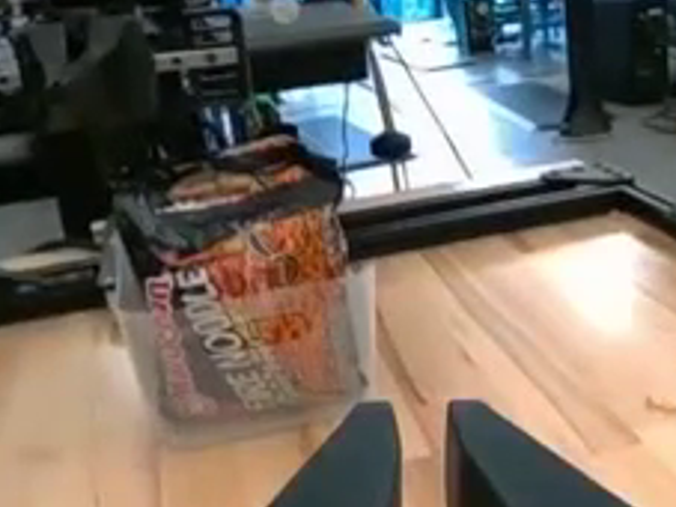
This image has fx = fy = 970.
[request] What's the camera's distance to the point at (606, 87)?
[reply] 191.8 inches
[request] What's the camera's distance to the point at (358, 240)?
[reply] 30.4 inches
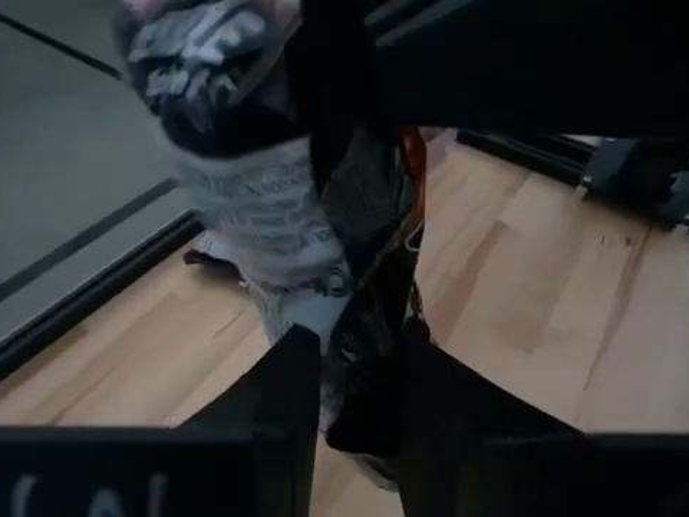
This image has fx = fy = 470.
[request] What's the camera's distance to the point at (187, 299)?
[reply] 16.5 inches
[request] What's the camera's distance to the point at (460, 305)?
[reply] 18.0 inches
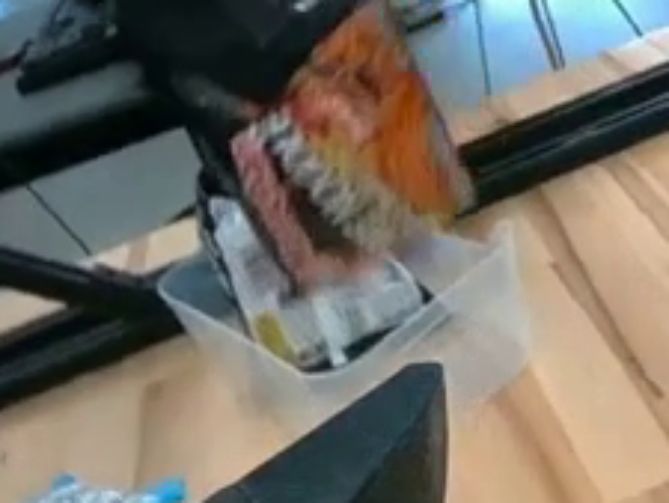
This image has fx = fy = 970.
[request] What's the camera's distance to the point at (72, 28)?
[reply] 44.9 inches
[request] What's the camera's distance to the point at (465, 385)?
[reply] 20.1 inches
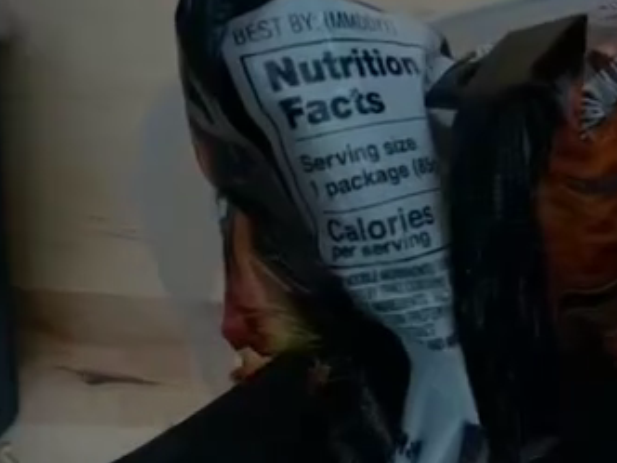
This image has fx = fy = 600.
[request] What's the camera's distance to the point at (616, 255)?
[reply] 3.5 inches
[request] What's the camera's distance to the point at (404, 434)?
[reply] 3.5 inches
